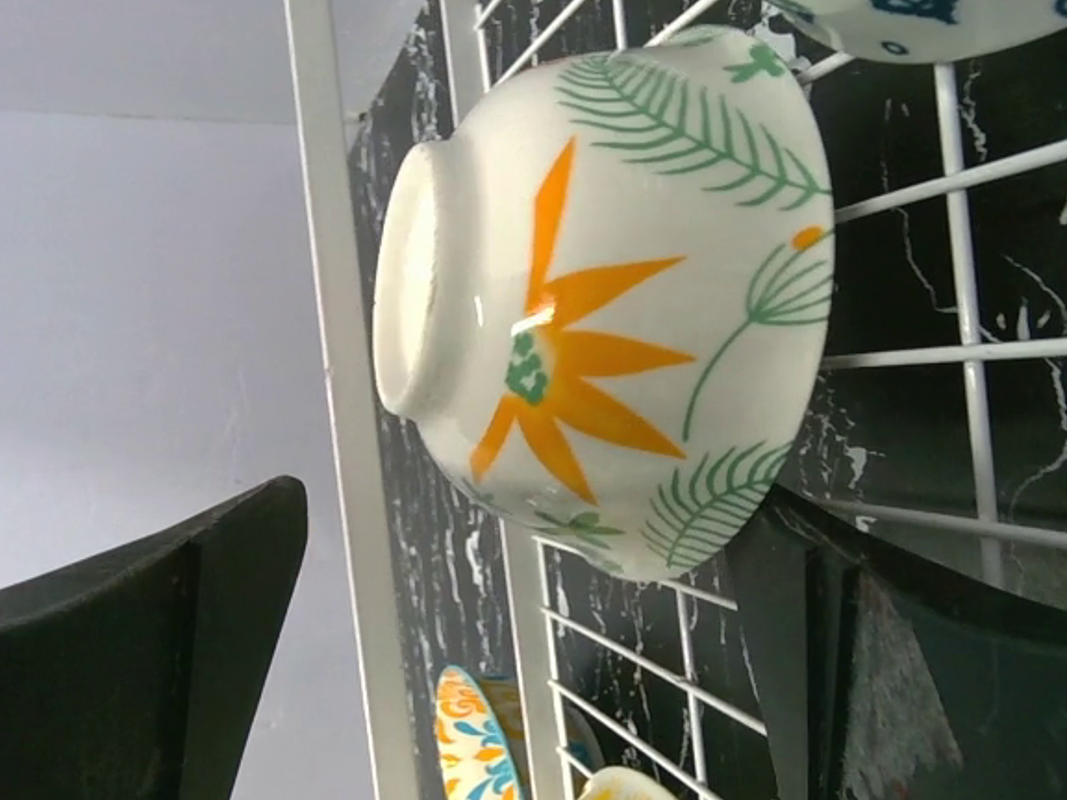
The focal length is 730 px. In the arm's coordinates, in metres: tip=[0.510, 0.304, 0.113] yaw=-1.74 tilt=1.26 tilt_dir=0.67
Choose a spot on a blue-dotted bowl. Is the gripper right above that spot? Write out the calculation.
Blue-dotted bowl: at (877, 8)
Going straight down, the gripper lands at: (847, 447)
Offset right in the picture ≈ 0.058 m
Offset up in the picture ≈ 0.079 m
Picture right, in the arm's axes = (cos(yaw), sin(yaw)) = (cos(-1.74), sin(-1.74)) = (-0.168, -0.986)
Picture up, in the arm's axes = (-sin(yaw), cos(yaw)) = (0.986, -0.168)
Move = offset right · picture right + offset up · picture up = 0.058 · (-0.168, -0.986) + 0.079 · (0.986, -0.168) = (0.068, -0.070) m
Goal = tip + move = (0.510, 0.304) + (0.068, -0.070) = (0.578, 0.234) m
Length of the move = √(0.068² + (-0.070)²) = 0.098 m
Lined up (within 0.02 m)? 0.098 ≥ 0.02, so no
